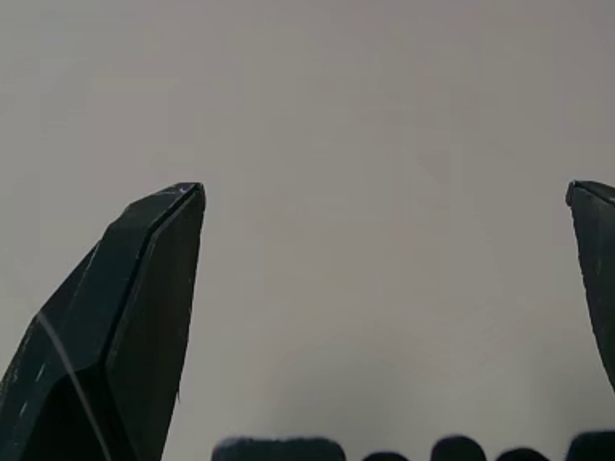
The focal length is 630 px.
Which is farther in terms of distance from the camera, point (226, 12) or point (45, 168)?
point (226, 12)

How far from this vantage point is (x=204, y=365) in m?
0.200

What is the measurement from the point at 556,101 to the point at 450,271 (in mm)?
131

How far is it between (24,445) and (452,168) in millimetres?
220

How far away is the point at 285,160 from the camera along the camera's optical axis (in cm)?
27.8

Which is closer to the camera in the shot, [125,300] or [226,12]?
[125,300]

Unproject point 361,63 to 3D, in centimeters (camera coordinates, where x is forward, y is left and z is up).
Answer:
(34.2, -3.0, 9.3)

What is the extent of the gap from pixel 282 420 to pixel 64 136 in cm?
18.9

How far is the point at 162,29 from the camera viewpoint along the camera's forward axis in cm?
39.0

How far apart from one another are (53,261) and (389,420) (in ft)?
0.451

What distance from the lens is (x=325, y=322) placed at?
210 millimetres

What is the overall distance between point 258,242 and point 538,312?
102 mm

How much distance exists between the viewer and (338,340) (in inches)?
8.02

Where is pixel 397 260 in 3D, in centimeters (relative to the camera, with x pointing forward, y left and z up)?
(22.8, -3.3, -1.0)

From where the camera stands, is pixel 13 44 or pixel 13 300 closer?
pixel 13 300

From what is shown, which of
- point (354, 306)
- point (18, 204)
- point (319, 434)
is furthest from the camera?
point (18, 204)

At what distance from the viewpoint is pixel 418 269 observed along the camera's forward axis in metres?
0.224

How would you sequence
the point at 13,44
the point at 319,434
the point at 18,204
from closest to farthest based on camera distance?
the point at 319,434 → the point at 18,204 → the point at 13,44

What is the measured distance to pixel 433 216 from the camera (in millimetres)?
244

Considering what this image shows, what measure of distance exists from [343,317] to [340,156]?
0.091 m

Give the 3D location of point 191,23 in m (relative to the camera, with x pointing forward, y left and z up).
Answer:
(0.394, 0.074, 0.132)

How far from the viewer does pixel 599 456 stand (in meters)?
0.061

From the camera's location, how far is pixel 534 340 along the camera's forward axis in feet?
0.651
